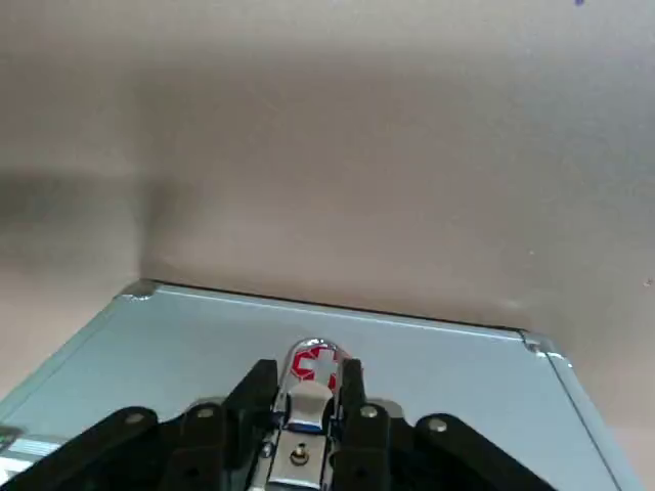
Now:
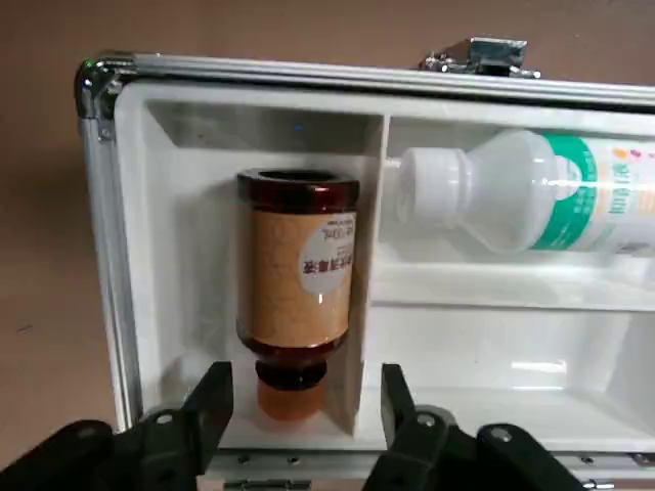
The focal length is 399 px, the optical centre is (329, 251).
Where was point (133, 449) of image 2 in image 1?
on the gripper
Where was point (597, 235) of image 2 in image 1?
out of view
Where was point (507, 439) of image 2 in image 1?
on the gripper
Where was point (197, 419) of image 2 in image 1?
on the gripper
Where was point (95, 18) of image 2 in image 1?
[45, 215]
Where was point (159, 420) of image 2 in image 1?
on the gripper
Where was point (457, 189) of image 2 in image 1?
out of view
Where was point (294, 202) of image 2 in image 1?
out of view
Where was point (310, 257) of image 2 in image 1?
out of view
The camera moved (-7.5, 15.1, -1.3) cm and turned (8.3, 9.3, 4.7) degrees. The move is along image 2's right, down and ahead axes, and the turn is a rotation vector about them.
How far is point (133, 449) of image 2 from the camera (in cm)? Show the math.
Same point in image 1: it moves with the camera, so can't triangulate
Estimated depth ≈ 9.5 cm
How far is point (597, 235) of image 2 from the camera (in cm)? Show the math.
Same point in image 1: out of view, so can't triangulate
Estimated depth ≈ 13.6 cm
